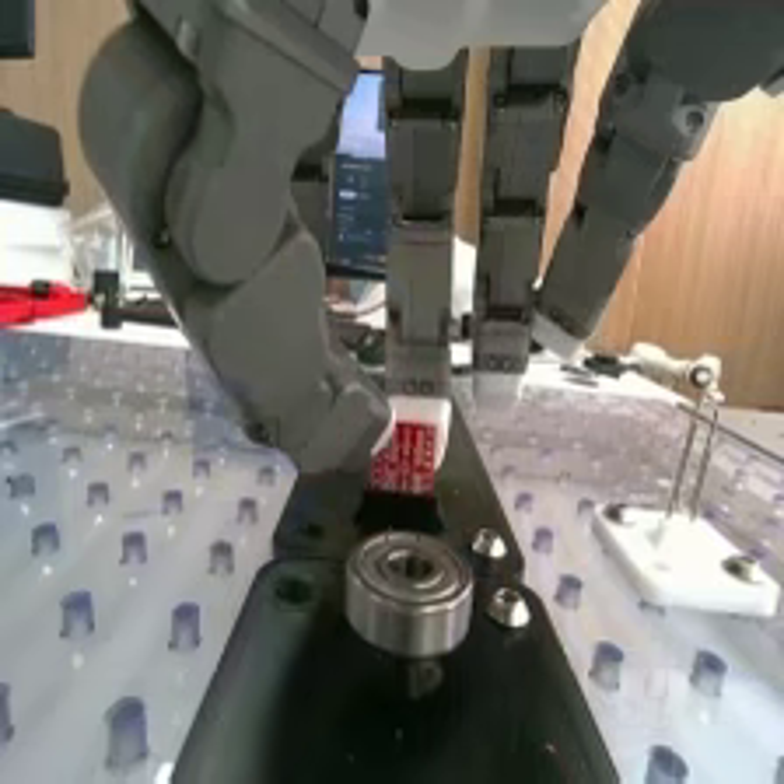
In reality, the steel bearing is 2.2 cm wide.
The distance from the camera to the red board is 14.9 cm.
